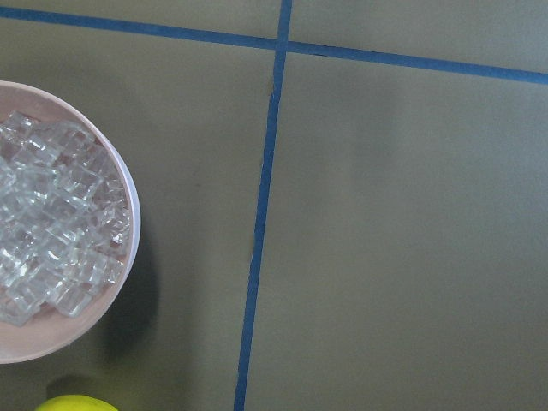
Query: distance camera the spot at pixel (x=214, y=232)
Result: Around 37.8 centimetres
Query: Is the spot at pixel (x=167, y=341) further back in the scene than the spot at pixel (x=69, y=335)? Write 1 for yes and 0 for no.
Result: 1
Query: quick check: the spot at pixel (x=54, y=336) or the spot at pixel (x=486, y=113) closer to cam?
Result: The spot at pixel (x=54, y=336)
